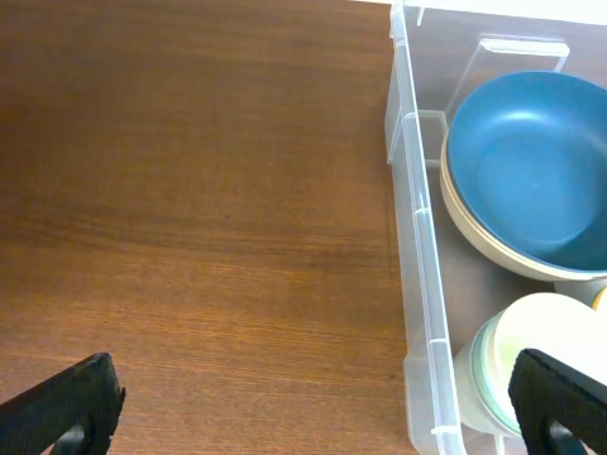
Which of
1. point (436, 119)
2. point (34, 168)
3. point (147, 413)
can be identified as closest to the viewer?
point (147, 413)

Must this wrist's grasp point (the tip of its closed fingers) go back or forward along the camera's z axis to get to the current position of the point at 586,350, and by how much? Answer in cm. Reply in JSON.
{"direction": "forward", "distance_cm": 12.8}

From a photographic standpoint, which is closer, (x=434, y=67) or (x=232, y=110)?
(x=434, y=67)

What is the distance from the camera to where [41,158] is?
1.412ft

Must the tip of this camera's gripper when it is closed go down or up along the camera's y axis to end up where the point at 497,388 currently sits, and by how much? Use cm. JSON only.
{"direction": "down", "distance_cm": 5.5}

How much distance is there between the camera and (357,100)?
0.484 m

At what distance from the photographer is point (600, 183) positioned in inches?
15.16

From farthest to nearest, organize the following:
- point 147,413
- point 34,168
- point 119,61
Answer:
point 119,61
point 34,168
point 147,413

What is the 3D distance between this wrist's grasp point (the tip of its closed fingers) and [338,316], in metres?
0.265

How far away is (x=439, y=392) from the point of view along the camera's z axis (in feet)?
0.674

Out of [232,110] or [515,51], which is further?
[232,110]

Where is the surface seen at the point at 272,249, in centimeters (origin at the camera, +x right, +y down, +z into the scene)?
(-2.8, 2.1, 38.5)

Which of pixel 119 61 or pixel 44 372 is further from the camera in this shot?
pixel 119 61

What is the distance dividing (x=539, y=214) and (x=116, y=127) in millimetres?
444

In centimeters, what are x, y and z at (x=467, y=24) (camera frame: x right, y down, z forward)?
(15.2, -18.8, 37.2)

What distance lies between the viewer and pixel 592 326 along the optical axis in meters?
0.229

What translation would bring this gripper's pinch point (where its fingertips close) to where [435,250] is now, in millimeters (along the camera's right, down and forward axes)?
(75, -20, 143)

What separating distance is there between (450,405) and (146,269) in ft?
0.915

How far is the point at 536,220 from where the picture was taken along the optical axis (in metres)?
0.378

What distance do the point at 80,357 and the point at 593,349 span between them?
0.361m

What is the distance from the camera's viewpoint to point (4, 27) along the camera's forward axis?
20.92 inches

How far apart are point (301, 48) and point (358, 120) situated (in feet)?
0.458

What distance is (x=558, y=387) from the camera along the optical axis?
7.6cm

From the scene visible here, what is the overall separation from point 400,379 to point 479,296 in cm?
10.8

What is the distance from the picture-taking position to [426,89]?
438 millimetres

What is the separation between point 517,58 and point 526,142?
0.270 ft

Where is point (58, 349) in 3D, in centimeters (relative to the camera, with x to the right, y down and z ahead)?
(-19.7, 9.8, 33.6)
